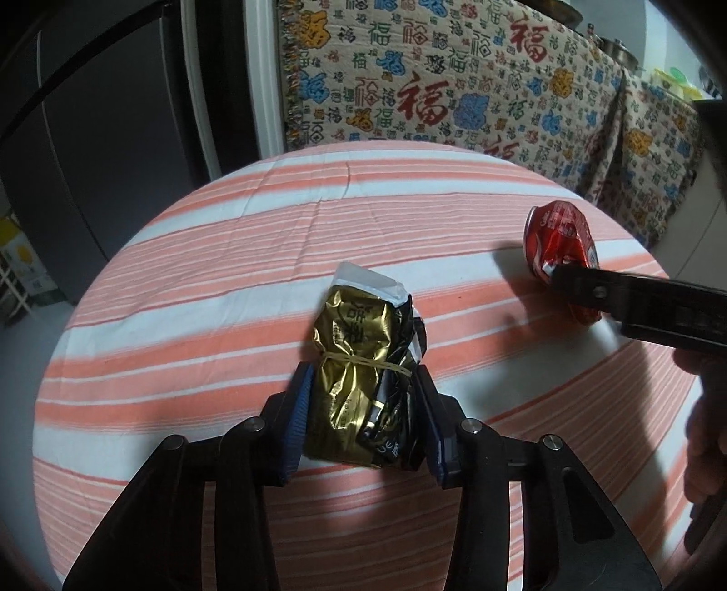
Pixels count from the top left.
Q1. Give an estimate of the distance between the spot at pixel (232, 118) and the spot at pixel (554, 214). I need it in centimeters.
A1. 52.1 cm

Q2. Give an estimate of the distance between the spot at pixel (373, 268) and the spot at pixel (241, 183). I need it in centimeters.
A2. 16.4 cm

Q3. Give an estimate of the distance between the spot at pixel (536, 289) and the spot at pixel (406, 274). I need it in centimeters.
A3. 9.0 cm

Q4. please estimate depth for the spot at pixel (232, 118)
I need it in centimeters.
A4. 39.6 cm

